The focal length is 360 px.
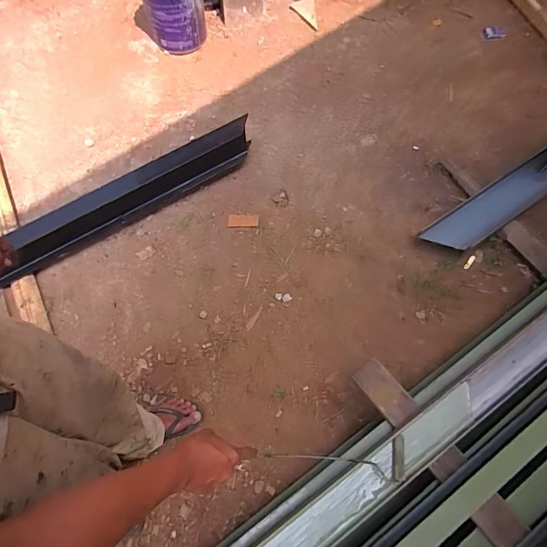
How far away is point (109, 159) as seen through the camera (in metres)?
1.583

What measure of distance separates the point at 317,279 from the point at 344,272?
0.106m

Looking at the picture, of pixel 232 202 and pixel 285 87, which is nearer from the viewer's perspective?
pixel 232 202

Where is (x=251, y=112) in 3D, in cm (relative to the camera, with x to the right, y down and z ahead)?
(-10.2, -74.5, 168.7)

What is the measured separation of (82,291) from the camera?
1363 mm

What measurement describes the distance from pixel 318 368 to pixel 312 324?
0.499 ft

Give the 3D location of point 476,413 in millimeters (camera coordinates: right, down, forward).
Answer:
(531, 366, 954)

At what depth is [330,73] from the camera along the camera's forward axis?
1805mm

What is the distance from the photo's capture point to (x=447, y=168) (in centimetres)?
152.2

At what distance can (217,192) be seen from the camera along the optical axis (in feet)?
5.004

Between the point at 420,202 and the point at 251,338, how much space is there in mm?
877

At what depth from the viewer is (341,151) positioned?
1.599m

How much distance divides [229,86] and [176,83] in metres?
0.253

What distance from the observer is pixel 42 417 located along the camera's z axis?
0.593m

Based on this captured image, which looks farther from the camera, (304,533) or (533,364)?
(533,364)

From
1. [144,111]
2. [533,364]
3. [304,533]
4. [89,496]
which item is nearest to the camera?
[89,496]

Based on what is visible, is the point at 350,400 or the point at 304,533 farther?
the point at 350,400

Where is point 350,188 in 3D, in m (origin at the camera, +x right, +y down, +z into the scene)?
(0.320, -0.352, 1.510)

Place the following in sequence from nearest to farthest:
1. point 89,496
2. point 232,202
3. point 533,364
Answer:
1. point 89,496
2. point 533,364
3. point 232,202

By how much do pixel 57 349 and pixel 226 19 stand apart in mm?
1881

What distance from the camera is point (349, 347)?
1245 mm

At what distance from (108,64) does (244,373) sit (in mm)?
1711

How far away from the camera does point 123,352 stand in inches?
50.11
